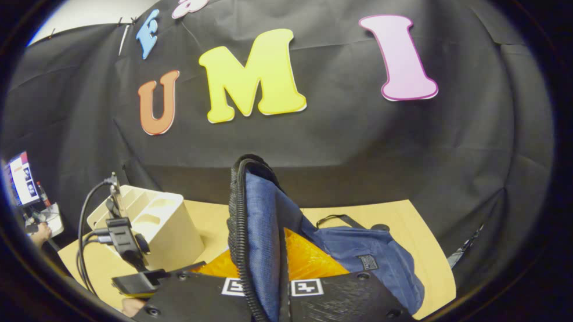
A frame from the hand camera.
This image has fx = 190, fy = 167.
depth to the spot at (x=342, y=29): 0.439 m
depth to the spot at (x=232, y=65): 0.559 m
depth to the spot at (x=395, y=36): 0.385 m
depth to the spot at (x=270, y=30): 0.498 m
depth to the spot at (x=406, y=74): 0.418 m
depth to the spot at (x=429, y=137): 0.460 m
